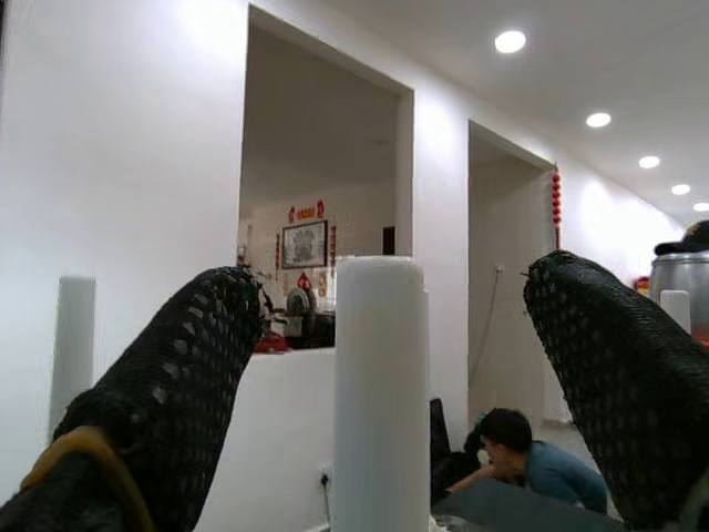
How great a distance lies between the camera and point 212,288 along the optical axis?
0.264 feet

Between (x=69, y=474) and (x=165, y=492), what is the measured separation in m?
0.012

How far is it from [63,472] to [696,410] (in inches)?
3.08

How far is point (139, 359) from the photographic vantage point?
0.209 feet

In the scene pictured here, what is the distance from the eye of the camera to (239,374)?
85 millimetres

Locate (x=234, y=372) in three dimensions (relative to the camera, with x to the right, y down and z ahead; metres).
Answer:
(-0.022, 0.020, 0.081)

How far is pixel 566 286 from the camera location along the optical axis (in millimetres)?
82

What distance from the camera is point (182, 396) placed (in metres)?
0.064

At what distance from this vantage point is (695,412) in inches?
2.18

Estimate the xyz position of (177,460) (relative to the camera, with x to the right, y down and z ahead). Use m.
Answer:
(-0.025, 0.028, 0.062)

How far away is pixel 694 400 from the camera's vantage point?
0.056 m

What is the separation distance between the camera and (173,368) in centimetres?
6.5

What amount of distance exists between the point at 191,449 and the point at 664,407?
0.065 m

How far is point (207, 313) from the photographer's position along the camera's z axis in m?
0.076

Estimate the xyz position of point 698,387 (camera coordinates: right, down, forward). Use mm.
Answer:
(44, 16, 57)
